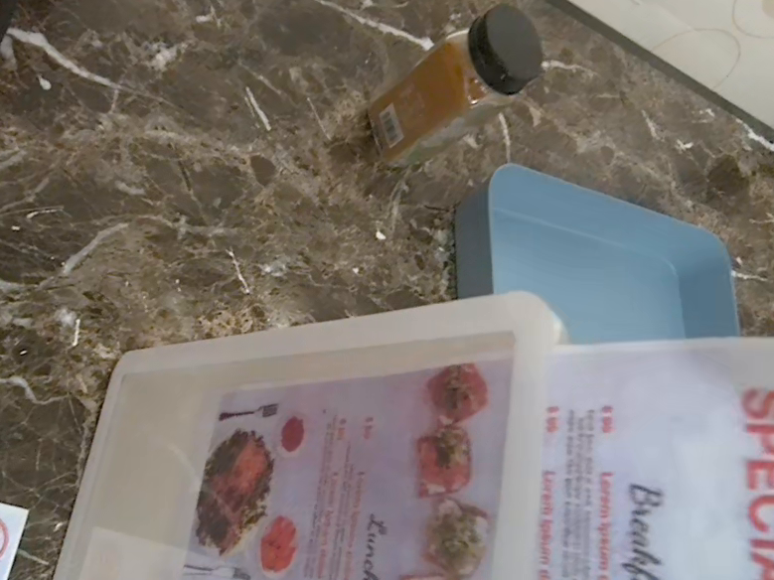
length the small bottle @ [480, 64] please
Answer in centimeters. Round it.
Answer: 11
